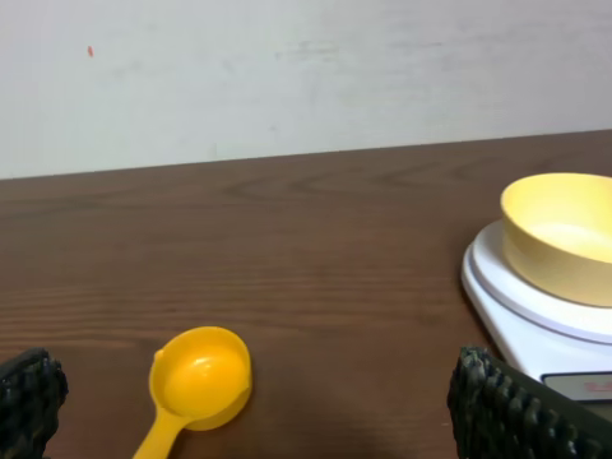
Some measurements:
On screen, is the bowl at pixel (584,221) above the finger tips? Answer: Yes.
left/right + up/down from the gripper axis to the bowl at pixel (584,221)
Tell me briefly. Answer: Move the gripper 10.0 inches right and 2.5 inches down.
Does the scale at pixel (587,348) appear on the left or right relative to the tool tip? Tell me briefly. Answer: The scale? right.
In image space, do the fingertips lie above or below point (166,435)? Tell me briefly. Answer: The fingertips appear above point (166,435) in the photo.
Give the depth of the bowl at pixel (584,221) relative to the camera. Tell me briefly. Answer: Looks like 12.7 inches.
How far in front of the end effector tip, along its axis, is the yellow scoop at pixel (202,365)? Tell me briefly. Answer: Around 5.8 inches to go.
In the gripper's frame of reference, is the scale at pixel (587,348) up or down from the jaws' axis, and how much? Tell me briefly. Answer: Move 4.3 inches down.
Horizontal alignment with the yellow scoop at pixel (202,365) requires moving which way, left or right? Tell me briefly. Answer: Going by the photo, left.
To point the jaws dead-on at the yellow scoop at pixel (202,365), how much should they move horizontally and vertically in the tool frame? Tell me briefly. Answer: Go 1.6 inches left and 5.6 inches down.
